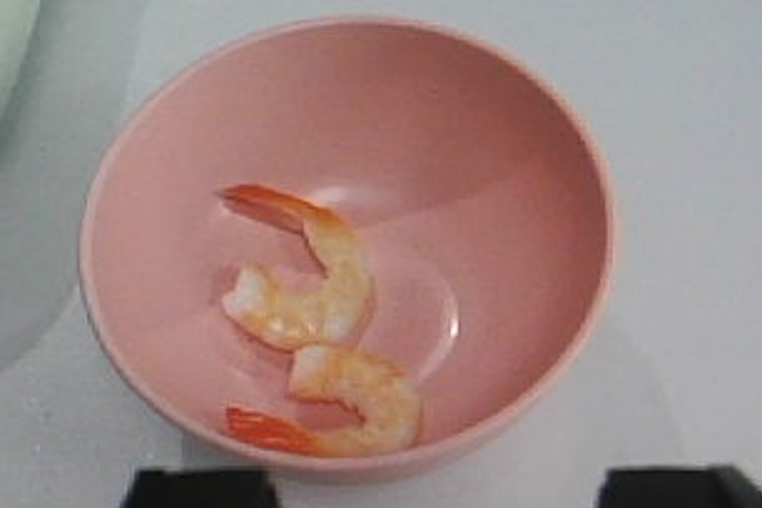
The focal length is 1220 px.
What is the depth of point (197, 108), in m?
0.339
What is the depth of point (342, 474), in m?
0.277
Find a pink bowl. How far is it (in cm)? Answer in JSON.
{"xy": [399, 123], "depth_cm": 35.8}
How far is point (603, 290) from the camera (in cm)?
29.3
